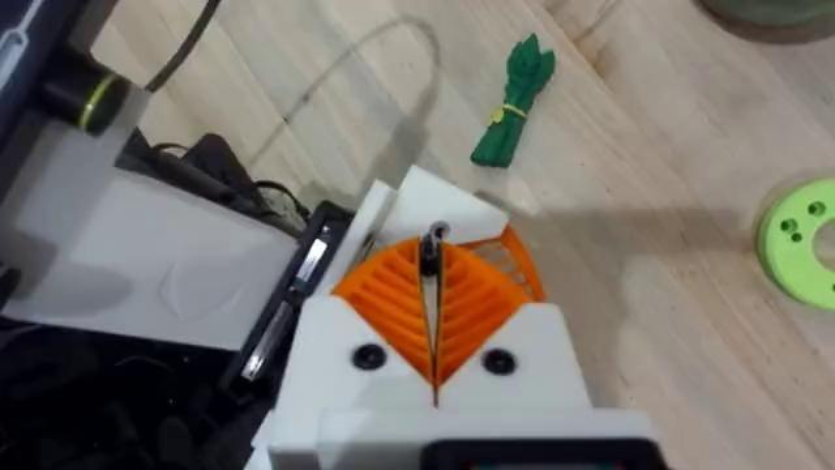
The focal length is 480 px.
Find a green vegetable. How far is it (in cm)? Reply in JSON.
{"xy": [513, 102], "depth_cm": 35.9}
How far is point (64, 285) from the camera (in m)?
0.156
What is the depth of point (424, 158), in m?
0.399
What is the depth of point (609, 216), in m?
0.363
